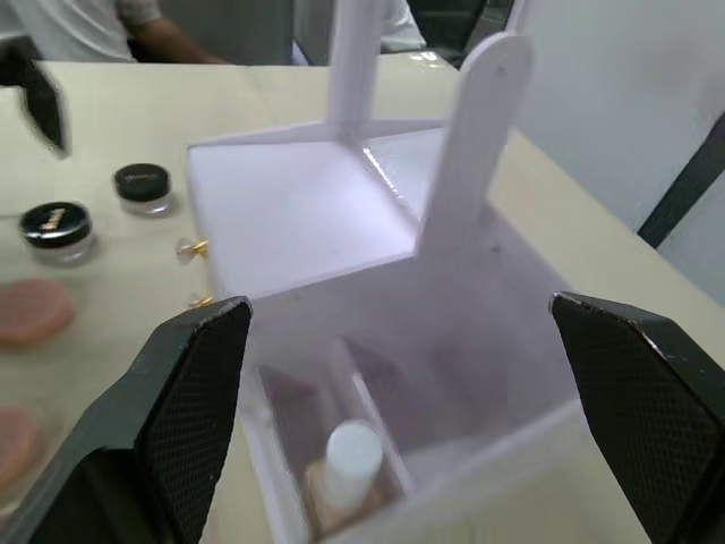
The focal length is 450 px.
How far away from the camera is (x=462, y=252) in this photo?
26.5cm

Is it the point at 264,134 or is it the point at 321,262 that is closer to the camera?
the point at 321,262

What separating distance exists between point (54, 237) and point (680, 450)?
427 millimetres

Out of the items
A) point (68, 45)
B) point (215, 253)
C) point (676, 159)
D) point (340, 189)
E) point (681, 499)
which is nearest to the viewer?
point (681, 499)

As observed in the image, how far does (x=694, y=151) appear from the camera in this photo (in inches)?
25.88

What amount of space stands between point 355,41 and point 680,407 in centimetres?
30.3

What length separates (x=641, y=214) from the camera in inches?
29.20

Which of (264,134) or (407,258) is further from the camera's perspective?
(264,134)

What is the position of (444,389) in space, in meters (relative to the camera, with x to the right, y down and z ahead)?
(0.058, 0.089, 0.327)

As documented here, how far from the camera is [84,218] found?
38.1 cm

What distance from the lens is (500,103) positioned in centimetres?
19.5

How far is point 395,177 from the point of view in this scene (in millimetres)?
321

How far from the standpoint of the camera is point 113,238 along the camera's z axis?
40.4 cm

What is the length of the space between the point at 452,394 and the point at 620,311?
0.846 feet

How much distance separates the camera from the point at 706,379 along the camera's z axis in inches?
2.49

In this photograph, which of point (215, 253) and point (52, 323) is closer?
point (215, 253)

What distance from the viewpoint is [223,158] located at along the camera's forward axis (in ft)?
1.037

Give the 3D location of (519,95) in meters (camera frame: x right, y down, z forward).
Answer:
(0.068, -0.076, 0.196)

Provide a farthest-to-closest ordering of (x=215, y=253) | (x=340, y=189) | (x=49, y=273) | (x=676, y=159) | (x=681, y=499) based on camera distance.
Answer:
(x=676, y=159), (x=49, y=273), (x=340, y=189), (x=215, y=253), (x=681, y=499)

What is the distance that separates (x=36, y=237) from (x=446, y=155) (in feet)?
1.121

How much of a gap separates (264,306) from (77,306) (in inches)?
8.28

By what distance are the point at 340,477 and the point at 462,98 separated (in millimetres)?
166

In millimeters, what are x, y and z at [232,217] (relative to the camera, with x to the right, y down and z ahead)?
(-81, -31, 272)
